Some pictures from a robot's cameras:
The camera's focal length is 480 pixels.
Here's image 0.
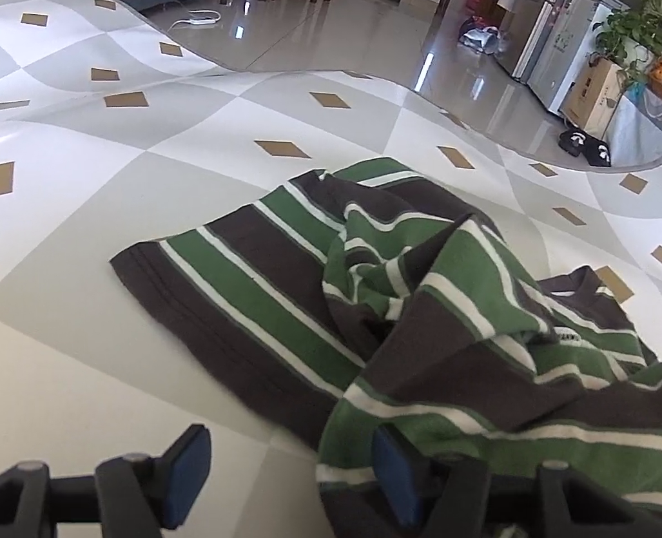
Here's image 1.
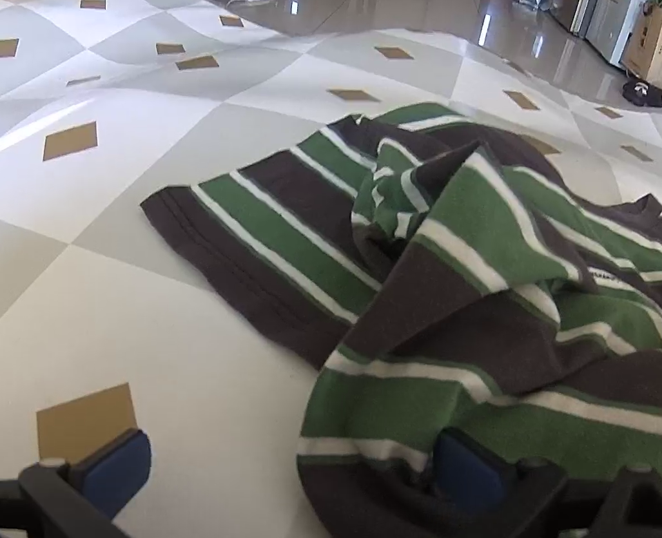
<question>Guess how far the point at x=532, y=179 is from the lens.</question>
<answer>291mm</answer>
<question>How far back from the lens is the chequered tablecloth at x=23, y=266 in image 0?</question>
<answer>237mm</answer>
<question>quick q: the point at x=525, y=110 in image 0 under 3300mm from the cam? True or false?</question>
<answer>True</answer>
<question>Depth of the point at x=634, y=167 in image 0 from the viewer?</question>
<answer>737mm</answer>
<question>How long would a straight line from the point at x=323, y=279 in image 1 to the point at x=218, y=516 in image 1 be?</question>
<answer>129mm</answer>
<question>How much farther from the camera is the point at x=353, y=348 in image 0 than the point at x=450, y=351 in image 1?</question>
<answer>80mm</answer>
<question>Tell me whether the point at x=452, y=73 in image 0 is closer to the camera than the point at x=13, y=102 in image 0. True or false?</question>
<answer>False</answer>
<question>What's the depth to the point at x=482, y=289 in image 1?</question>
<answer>161mm</answer>
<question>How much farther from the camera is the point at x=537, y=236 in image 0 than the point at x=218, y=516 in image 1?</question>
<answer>291mm</answer>
